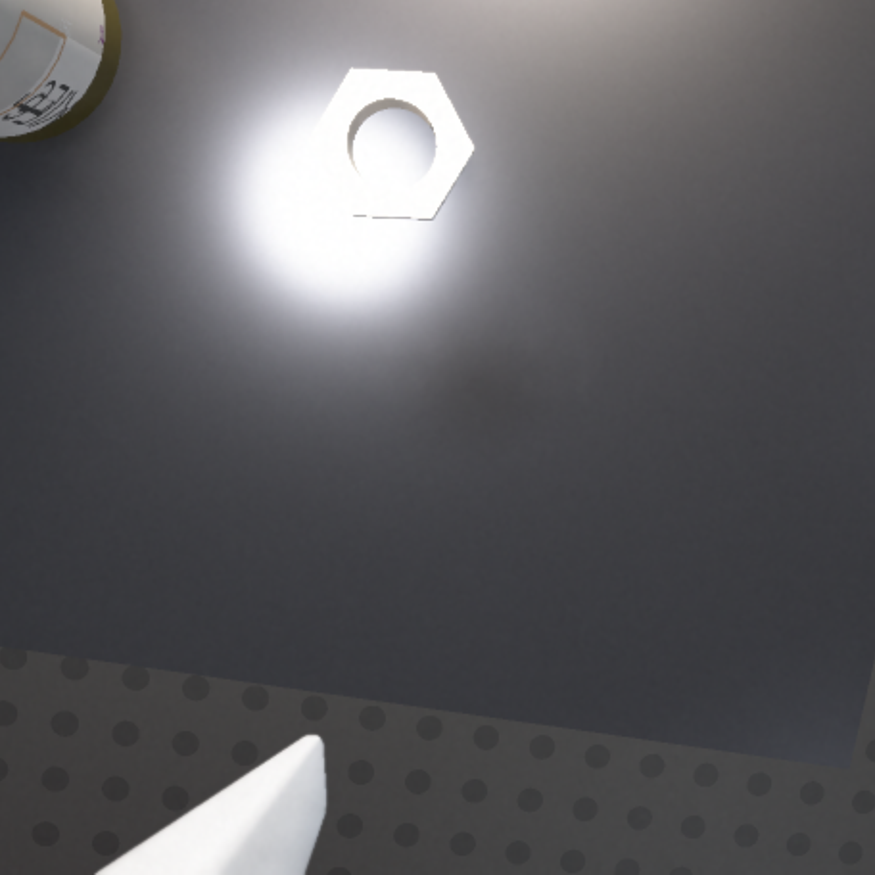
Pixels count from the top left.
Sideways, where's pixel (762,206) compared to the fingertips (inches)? right: 2 inches
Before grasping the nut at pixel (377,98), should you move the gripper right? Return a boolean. false
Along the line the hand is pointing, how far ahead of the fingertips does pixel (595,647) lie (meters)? around 0.20 meters
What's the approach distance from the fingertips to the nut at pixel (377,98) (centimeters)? around 18 centimeters
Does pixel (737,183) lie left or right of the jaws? right
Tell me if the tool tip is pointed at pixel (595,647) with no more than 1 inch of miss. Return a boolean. false
